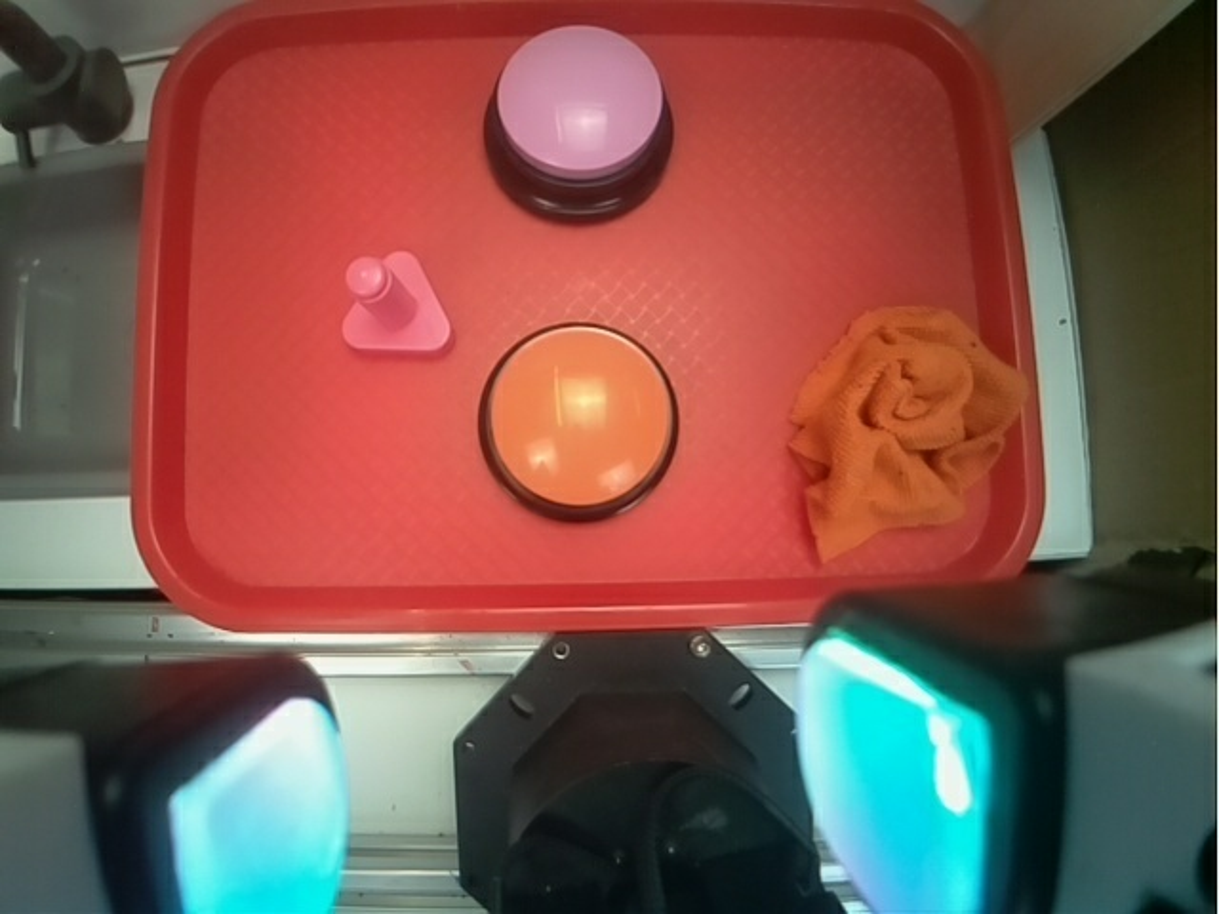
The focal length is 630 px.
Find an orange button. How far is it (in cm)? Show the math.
Pixel: (578, 421)
Edges: (579, 324), (579, 518)
Apparent span = 518 − 324 = 194 px
True span ≈ 7.7 cm
Depth = focal length × true span ÷ apparent span = 630 × 7.7 ÷ 194 = 25.0 cm
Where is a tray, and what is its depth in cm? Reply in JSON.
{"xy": [191, 551], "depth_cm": 26.6}
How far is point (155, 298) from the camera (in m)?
0.264
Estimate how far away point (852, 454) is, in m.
0.254
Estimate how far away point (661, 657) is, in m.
0.258
